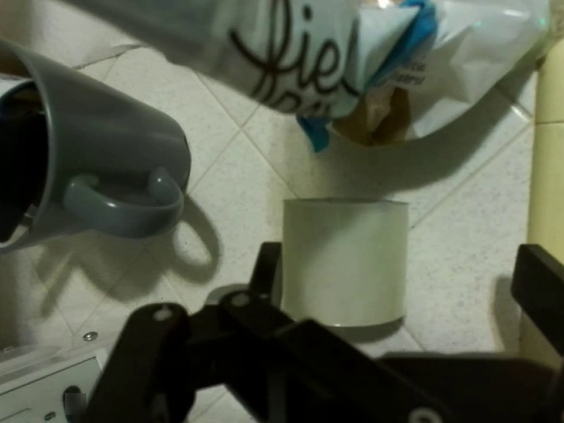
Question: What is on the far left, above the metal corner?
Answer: A grey mug

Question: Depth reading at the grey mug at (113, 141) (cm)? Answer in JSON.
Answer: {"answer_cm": 21.8}

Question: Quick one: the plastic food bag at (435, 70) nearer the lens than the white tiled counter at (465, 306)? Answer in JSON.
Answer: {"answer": true}

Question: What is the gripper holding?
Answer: It isn't gripping anything; its jaws are open.

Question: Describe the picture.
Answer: A black gripper is open over a white tiled surface with a pale cylindrical object, a grey mug and a printed plastic bag.

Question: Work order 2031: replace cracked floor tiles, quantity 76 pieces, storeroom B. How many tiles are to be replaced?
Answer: The work order calls for 76 tiles.

